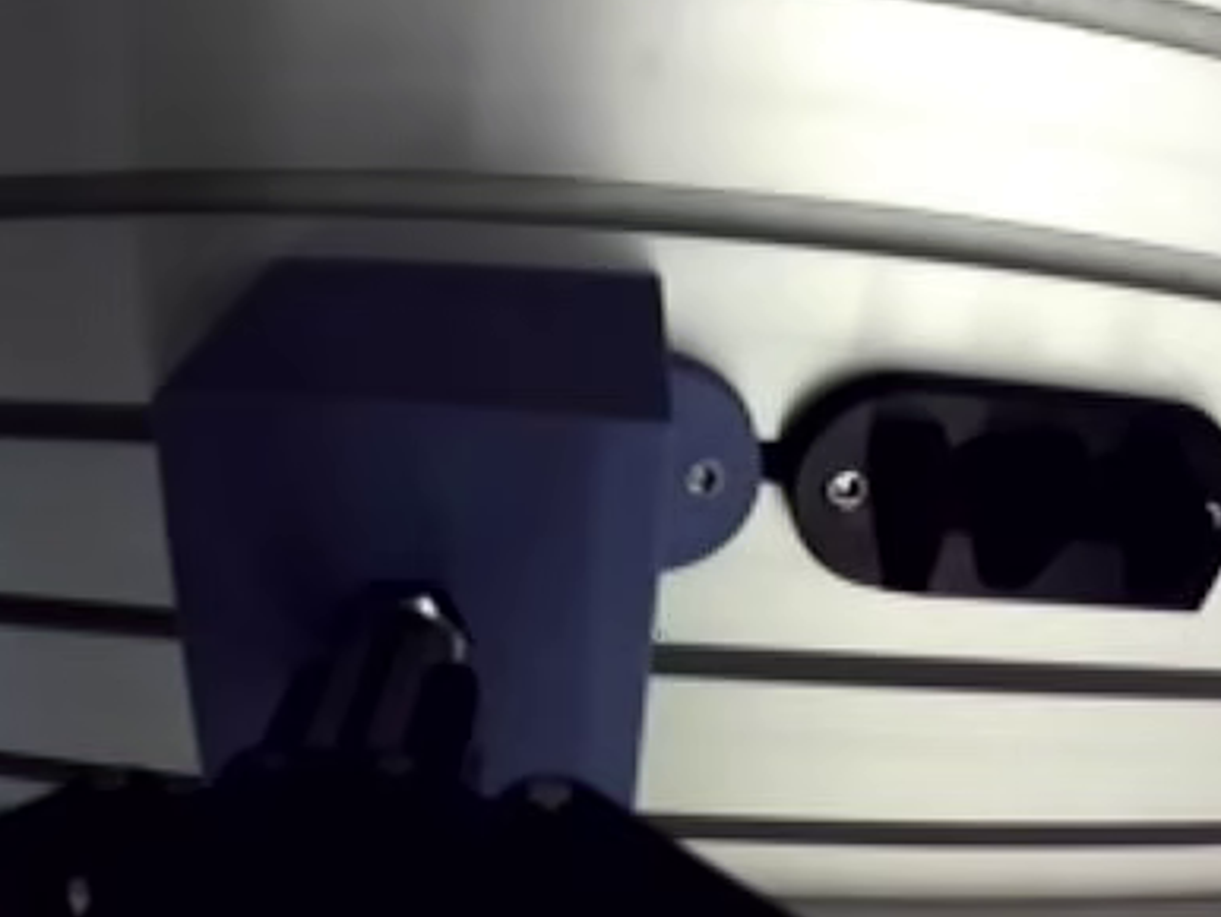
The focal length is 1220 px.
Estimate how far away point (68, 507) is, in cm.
25.2
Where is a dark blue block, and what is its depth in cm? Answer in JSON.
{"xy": [412, 412], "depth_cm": 16.5}
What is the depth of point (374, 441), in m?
0.167
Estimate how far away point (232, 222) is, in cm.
22.0
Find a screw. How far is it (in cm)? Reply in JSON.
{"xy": [849, 485], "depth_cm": 23.7}
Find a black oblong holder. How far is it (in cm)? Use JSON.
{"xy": [994, 488], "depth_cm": 21.5}
